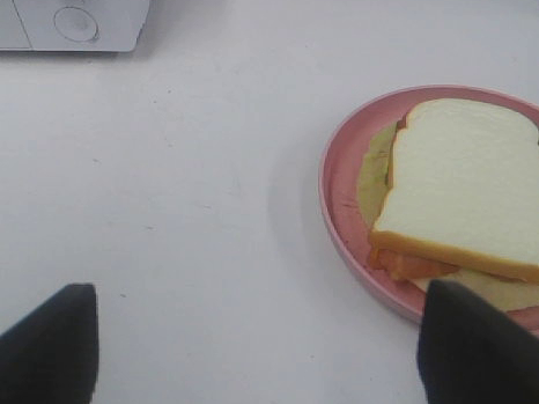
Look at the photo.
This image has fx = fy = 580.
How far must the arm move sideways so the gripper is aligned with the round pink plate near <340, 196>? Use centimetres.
Right by 6.6 cm

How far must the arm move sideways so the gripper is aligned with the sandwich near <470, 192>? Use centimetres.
Right by 14.0 cm

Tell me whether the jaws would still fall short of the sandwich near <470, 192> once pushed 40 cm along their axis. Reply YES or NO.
NO

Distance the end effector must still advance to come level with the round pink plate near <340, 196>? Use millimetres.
289 mm

